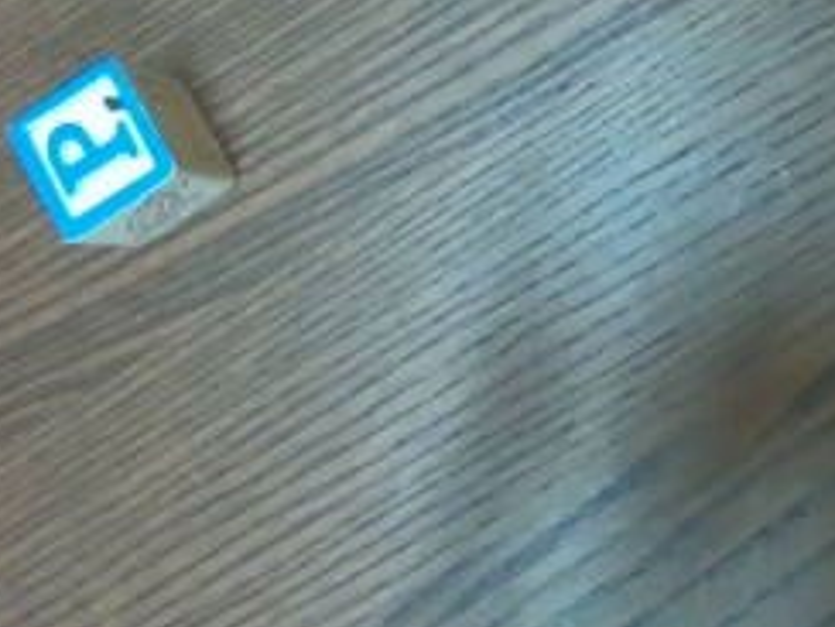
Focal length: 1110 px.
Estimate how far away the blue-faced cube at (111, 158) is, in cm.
23.8
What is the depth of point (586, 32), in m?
0.248
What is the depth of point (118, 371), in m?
0.265
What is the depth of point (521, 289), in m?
0.250
